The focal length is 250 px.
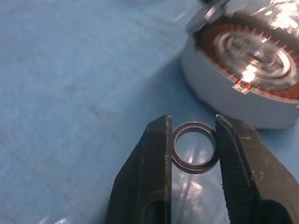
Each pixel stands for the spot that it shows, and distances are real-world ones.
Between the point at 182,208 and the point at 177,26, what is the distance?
0.501ft

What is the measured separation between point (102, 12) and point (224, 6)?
0.360 ft

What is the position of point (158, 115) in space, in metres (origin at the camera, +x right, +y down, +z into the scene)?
(0.005, 0.002, 0.140)

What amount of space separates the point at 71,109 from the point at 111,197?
0.264 feet

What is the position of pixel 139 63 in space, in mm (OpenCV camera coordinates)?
(-6, -33, 168)

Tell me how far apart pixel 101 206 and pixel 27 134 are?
0.051 metres

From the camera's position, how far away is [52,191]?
0.107 meters

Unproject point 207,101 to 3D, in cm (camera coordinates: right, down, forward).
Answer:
(3.4, -0.6, 14.3)

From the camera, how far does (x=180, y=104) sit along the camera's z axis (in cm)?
15.0

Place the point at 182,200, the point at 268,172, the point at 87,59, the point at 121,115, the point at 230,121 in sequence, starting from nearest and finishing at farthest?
1. the point at 268,172
2. the point at 230,121
3. the point at 182,200
4. the point at 121,115
5. the point at 87,59

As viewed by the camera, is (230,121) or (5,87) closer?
(230,121)

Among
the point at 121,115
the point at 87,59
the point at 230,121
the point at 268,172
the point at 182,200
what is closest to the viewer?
the point at 268,172

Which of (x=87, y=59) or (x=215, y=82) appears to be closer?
(x=215, y=82)

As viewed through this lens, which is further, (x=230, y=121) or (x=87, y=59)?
(x=87, y=59)

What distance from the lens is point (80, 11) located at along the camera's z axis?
7.83 inches

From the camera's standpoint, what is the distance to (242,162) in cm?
6.8

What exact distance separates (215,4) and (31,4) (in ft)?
0.486

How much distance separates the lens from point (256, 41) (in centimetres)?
16.7

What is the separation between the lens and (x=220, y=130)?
0.092 metres

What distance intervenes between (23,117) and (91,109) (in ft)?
0.109

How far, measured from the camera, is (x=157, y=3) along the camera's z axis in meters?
0.231

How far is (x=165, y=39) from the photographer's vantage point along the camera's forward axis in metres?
0.193

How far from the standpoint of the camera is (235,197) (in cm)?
7.3
